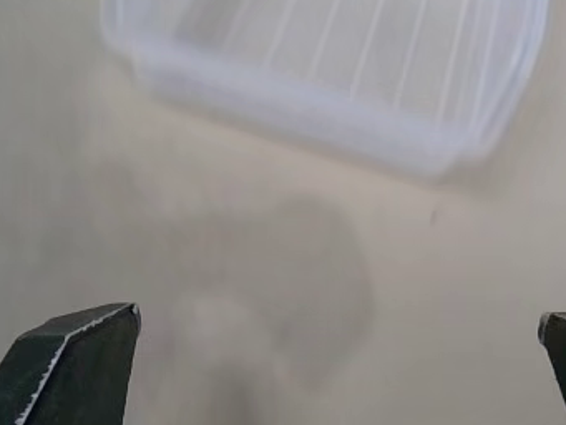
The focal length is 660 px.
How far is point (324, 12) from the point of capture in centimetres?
22.4

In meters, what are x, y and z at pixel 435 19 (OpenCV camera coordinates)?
(0.053, -0.067, 0.231)

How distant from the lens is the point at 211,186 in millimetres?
188

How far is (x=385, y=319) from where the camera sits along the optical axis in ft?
0.570

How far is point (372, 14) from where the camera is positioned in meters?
0.228

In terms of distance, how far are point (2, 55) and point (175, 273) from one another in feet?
0.285

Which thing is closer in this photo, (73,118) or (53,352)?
(53,352)

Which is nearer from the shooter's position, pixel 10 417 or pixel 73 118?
pixel 10 417

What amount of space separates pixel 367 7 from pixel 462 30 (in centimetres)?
3.4

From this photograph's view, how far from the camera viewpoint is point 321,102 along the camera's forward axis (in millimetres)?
198

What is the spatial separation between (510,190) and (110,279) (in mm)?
121

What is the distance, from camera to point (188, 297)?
0.170m

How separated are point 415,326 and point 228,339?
5.0cm

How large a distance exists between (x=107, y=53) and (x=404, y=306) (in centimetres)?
11.7

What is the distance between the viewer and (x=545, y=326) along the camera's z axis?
10.1 cm

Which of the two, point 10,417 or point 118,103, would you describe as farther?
point 118,103

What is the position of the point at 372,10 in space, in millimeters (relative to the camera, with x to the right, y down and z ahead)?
(31, -69, 229)

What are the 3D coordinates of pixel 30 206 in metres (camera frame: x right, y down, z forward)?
(-0.068, -0.001, 0.176)

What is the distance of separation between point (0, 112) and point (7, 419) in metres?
0.145

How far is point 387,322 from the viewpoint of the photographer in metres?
0.173

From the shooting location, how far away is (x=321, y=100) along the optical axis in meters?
0.198
